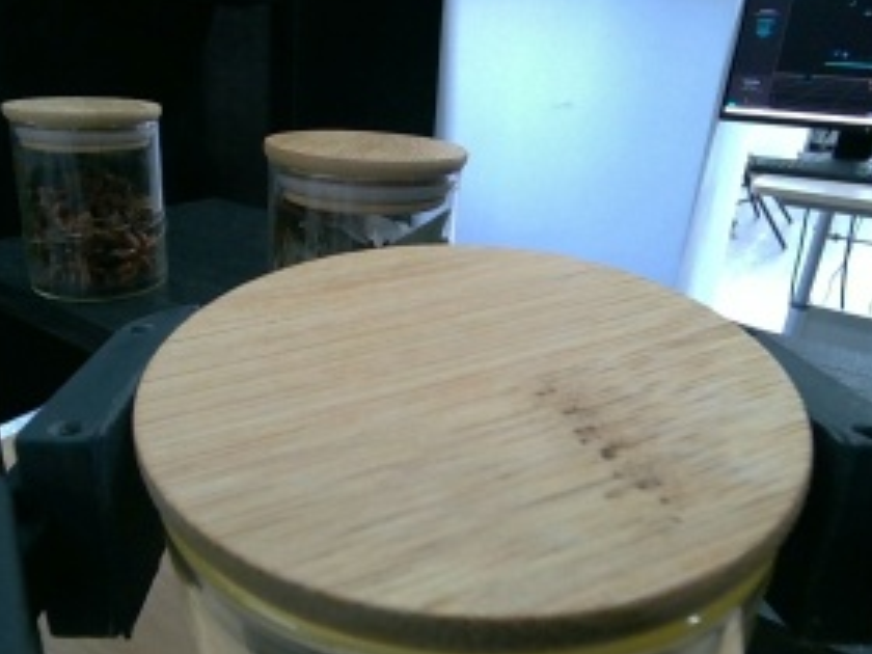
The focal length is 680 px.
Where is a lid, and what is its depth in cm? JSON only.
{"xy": [474, 421], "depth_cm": 7.3}
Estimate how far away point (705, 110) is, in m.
1.595
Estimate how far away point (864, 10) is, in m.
1.451
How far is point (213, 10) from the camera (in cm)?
149.8
